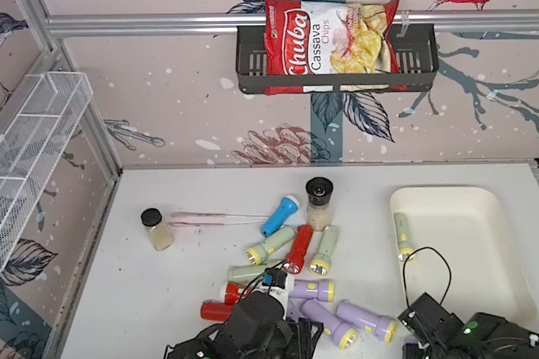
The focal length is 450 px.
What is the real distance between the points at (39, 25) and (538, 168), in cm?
126.4
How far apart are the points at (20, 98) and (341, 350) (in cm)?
78.2
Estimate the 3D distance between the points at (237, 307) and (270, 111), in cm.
66.8
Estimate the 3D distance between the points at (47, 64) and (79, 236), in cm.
42.3
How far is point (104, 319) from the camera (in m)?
0.97
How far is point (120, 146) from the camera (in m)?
1.23
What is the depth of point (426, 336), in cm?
68.6
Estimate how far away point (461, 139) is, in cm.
123.3
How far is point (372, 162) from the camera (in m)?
1.27
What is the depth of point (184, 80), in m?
1.08
